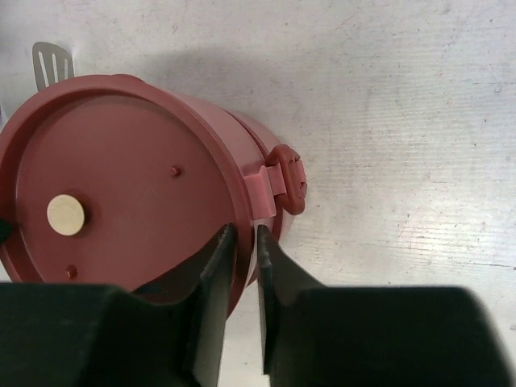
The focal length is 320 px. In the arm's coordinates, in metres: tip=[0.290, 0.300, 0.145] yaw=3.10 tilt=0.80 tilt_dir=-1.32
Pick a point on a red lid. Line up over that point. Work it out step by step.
Red lid: pixel (111, 143)
Where the gripper would land: (244, 233)
Offset right in the picture: about -0.066 m
Offset up in the picture: about 0.042 m
Picture right, in the arm's axes = (cos(yaw), sin(yaw)) = (cos(3.10), sin(3.10)) = (-0.999, 0.042)
Picture up, in the arm's axes = (-sin(yaw), cos(yaw)) = (-0.042, -0.999)
Move = offset right * picture right + offset up * picture up = -0.066 * (-0.999, 0.042) + 0.042 * (-0.042, -0.999) = (0.064, -0.045) m
Target = tip + move = (0.290, 0.300) + (0.064, -0.045) = (0.354, 0.255) m
Length of the move = sqrt(0.064^2 + (-0.045)^2) = 0.078 m
Lined up before moving (within 0.02 m)? 0.078 >= 0.02, so no
